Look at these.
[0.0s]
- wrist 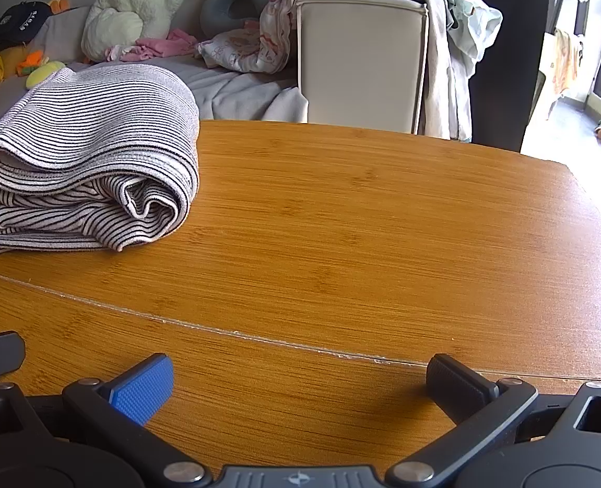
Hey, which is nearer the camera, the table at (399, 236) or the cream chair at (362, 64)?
Closer: the table

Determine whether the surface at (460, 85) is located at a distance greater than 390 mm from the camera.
Yes

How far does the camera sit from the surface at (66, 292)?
Looks like 189 mm.

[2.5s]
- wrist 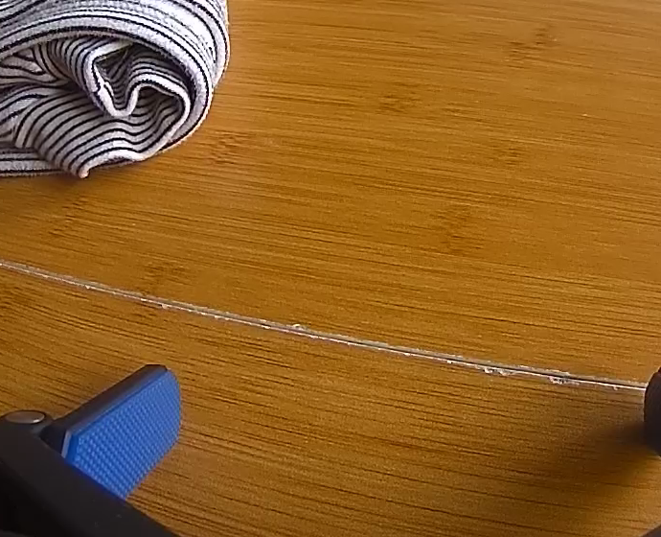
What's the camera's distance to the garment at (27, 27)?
It's 196 mm away.

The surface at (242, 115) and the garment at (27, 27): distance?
It's about 82 mm.

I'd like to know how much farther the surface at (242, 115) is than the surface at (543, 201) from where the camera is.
Around 43 mm, I think.

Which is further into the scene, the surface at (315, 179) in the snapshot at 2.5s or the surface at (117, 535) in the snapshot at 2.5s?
The surface at (315, 179) in the snapshot at 2.5s lies farther out.

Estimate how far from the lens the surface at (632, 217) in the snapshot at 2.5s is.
Looks like 192 mm.

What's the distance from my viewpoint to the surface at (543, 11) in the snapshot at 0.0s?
That's 850 mm.

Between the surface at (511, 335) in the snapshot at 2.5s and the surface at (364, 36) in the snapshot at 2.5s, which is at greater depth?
The surface at (364, 36) in the snapshot at 2.5s, by depth.

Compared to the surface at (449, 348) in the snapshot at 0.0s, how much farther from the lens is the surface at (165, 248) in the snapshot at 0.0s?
The surface at (165, 248) in the snapshot at 0.0s sits 58 mm further back.

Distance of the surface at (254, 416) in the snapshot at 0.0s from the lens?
Looks like 137 mm.

